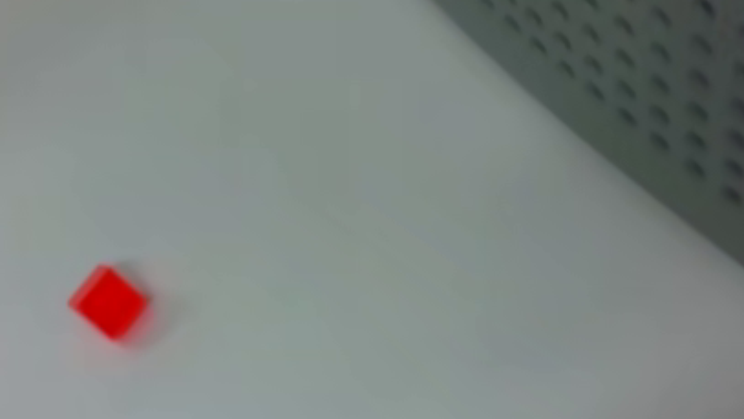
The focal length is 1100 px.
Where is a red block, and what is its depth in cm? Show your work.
Location: (108, 300)
Endpoints: (84, 281), (135, 322)
Span in pixels = sqrt((135 - 84)^2 + (322 - 281)^2) = 65 px
Actual span: about 1.9 cm
Depth = focal length * actual span / span in pixels = 1100 * 1.9 / 65 = 32.2 cm
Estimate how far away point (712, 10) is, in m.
0.20
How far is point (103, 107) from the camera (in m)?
0.37
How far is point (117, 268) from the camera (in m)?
0.34
